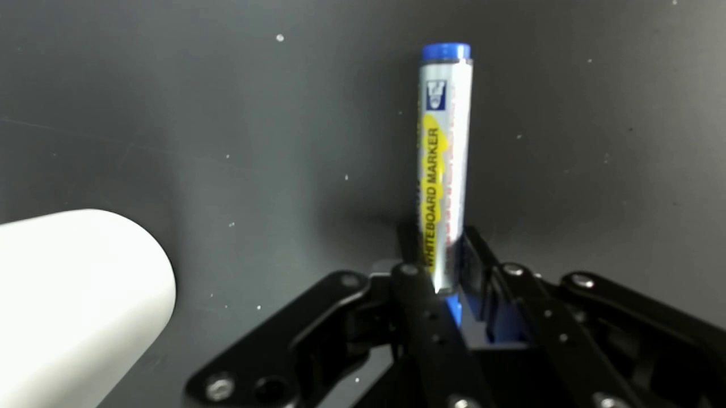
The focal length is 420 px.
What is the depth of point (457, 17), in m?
0.155
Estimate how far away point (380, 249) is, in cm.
17.7
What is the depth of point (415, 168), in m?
0.168
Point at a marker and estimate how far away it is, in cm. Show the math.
Pixel: (445, 165)
Opposite edges: (417, 166), (466, 169)
Size in pixels = sqrt((466 - 417)^2 + (169 - 166)^2) = 49 px
Real size ≈ 1.8 cm
Depth = focal length * real size / size in pixels = 420 * 1.8 / 49 = 15.4 cm
